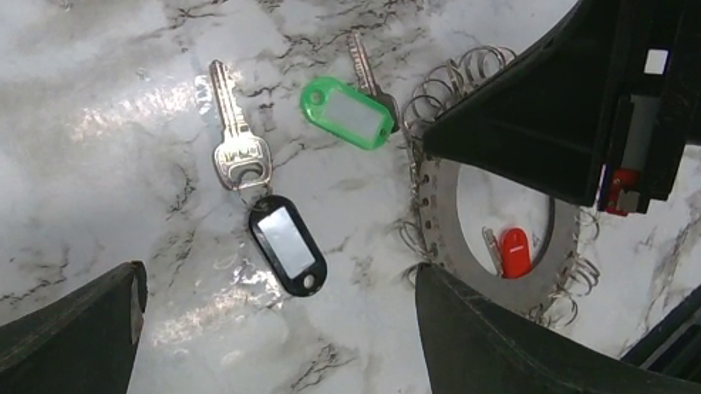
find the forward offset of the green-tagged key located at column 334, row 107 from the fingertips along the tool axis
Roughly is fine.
12 centimeters

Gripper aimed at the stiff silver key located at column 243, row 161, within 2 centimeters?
No

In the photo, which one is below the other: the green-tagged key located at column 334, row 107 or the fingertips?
The fingertips

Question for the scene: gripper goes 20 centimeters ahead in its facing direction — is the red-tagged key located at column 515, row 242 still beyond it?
No

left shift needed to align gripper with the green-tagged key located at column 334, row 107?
No

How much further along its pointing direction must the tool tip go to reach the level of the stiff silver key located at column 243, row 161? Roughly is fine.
8 centimeters

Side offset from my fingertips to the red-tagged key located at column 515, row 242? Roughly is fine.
Right: 13 centimeters

